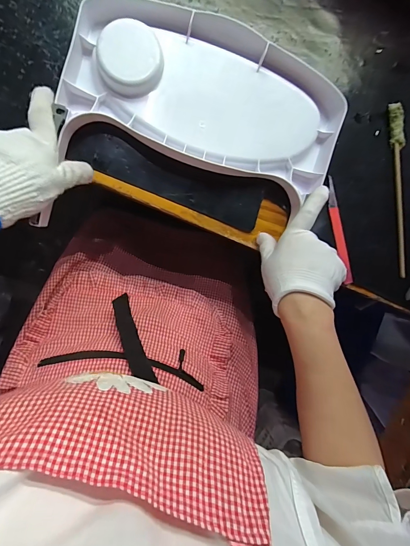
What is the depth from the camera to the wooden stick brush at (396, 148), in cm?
43.5
